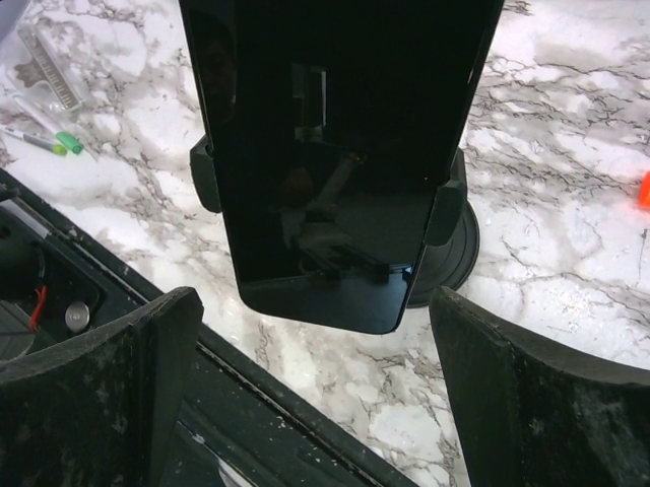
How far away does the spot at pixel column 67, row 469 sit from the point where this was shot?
75 mm

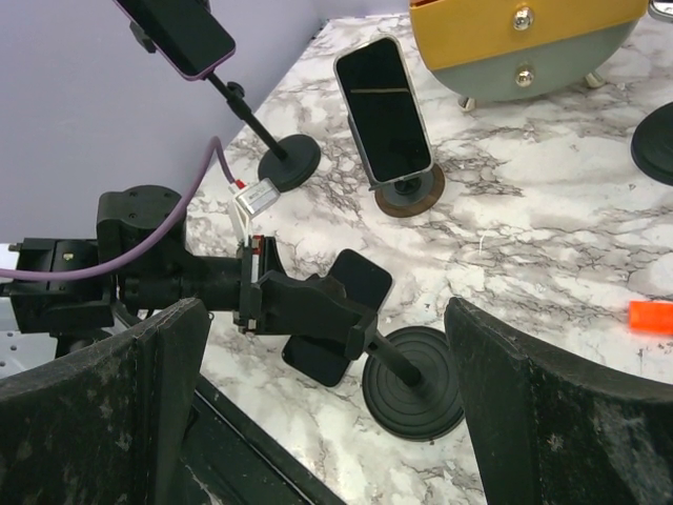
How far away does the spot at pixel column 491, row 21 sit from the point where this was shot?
433 mm

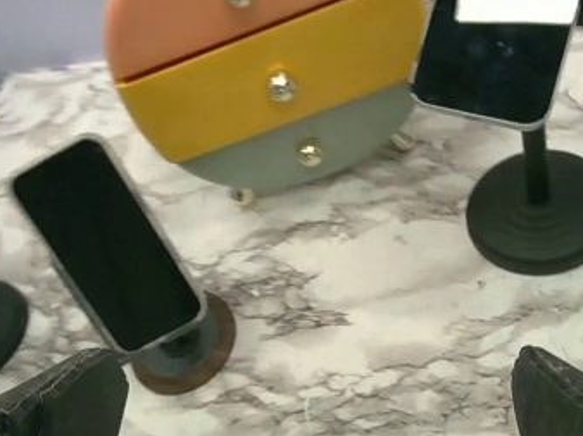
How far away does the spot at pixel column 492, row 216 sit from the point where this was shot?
513 mm

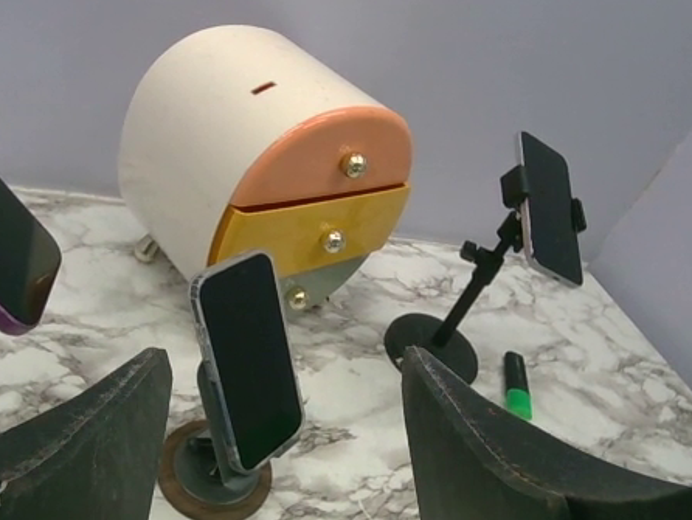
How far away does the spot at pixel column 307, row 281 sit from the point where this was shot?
601 mm

